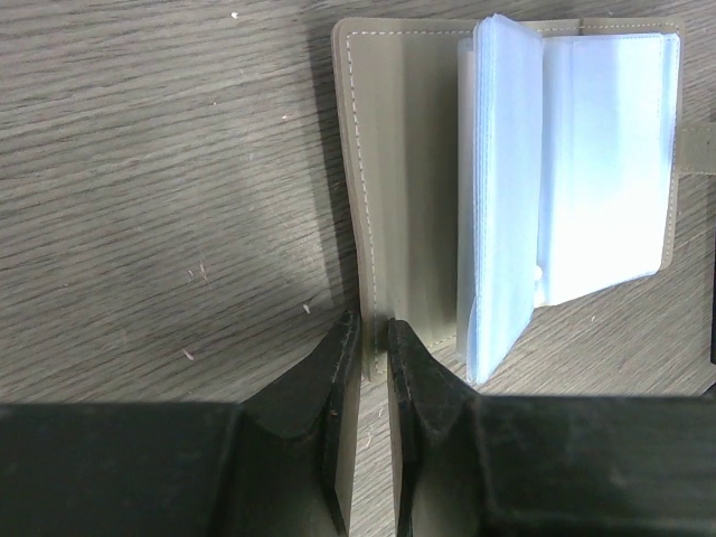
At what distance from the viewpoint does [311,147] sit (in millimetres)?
134

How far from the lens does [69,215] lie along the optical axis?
0.110 m

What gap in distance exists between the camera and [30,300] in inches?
4.32

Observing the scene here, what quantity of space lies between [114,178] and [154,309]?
33mm

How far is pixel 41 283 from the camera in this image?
0.110 metres

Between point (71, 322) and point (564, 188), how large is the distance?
0.521 ft

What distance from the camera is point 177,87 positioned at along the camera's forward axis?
0.115 m

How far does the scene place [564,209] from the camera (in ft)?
0.574

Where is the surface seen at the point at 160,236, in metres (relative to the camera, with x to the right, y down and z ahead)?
(-0.048, -0.008, 0.120)

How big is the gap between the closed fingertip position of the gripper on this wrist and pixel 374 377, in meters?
0.021

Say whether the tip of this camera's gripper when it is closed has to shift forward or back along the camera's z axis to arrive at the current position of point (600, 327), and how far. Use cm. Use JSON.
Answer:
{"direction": "forward", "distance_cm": 7.4}

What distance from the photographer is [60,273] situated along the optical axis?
0.366ft

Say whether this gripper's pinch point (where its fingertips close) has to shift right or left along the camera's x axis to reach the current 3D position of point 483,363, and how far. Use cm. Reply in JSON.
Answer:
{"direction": "right", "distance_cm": 3.2}

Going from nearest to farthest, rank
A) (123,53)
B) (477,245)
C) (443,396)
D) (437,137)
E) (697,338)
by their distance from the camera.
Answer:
(443,396) → (123,53) → (477,245) → (437,137) → (697,338)

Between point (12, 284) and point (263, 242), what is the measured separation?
57 millimetres

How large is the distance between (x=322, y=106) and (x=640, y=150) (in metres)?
0.132

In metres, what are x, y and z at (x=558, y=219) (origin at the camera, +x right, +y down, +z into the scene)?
(0.074, -0.018, 0.175)

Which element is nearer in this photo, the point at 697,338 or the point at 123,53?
the point at 123,53

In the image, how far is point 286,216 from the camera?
135 millimetres

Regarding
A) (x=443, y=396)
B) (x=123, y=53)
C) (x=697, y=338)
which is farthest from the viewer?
(x=697, y=338)

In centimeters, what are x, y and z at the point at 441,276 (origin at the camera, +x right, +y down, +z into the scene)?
(2.9, 0.3, 16.4)

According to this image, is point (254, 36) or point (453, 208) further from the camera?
point (453, 208)

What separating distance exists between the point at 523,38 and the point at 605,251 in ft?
0.322

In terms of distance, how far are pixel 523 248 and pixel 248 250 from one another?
8.5 centimetres

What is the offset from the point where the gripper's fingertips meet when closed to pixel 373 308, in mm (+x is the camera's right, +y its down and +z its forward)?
(1, -7, 0)

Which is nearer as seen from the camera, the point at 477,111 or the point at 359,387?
the point at 477,111

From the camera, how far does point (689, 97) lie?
22.0 cm
